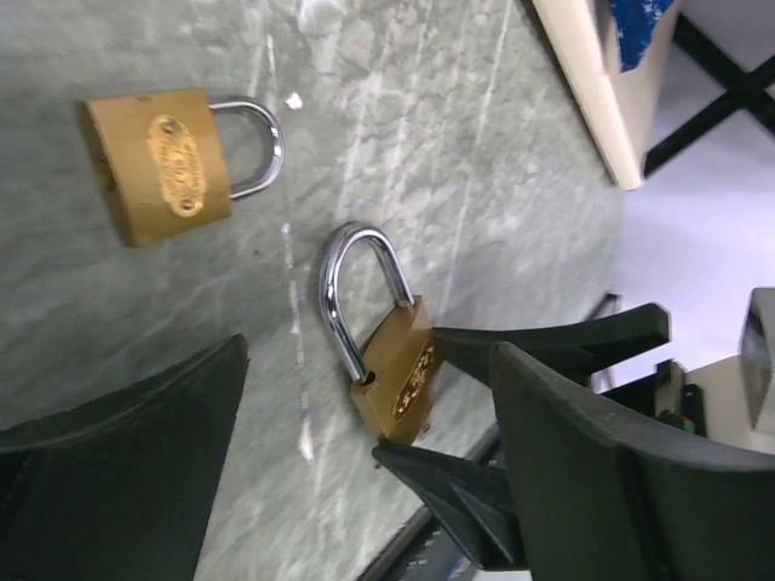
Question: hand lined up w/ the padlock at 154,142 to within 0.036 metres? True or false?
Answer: False

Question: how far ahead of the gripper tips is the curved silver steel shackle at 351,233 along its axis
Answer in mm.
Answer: 66

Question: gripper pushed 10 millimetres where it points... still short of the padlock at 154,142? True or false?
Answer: True

